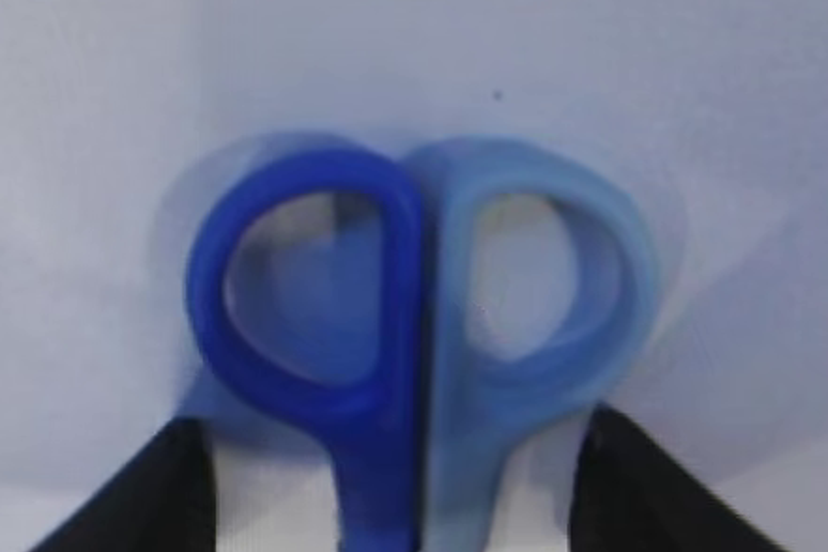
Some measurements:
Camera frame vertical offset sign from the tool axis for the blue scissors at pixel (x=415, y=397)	Up
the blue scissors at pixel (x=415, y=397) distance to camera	110 mm
